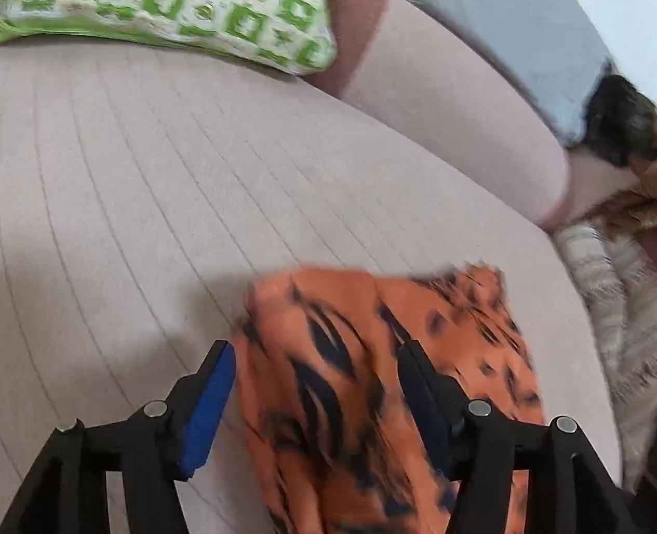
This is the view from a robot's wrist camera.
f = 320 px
Q: The point at [318, 329] vs the point at [185, 417]: is the first one farther from the camera? Answer in JSON.
A: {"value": true}
Q: How far off is the point at [360, 312] from whoever took this picture, in inches? Answer in JSON.
A: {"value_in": 5.5}
Q: How far apart, point to point, are the point at [318, 329] and the point at [240, 495], in inches? Answer in JSON.
A: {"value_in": 3.6}
Q: Say whether the point at [240, 495] sits closer to the lens than the point at [90, 207] does. Answer in JSON.
A: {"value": true}
Q: the point at [133, 261] or the point at [308, 314] nearer to camera
Answer in JSON.
A: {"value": "point at [308, 314]"}
Q: Give the 3D distance separating the point at [308, 314] and the point at [133, 261]. I need it in inches. Answer in JSON.
A: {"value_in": 4.2}
